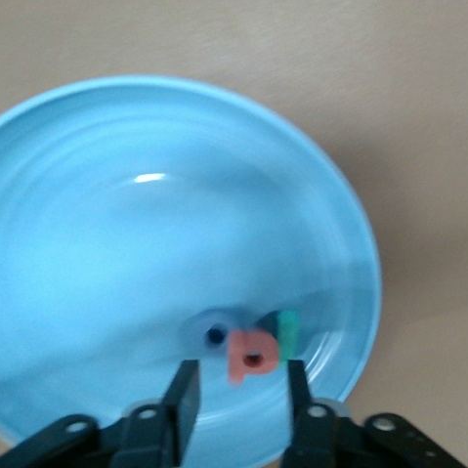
Prompt: For a straight-on approach to the blue plate at x=98, y=213, what lateral and vertical repositioning does the gripper need first (mm)?
Response: Left by 66 millimeters, up by 72 millimeters

